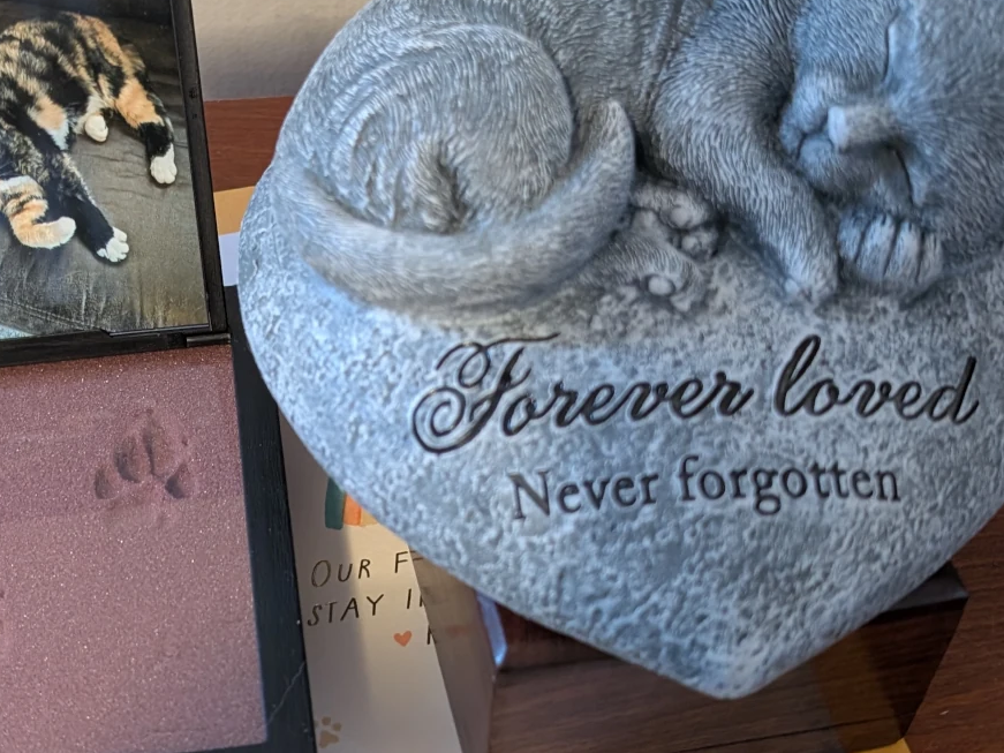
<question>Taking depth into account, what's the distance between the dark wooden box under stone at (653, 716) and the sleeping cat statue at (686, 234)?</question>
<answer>~11.3 cm</answer>
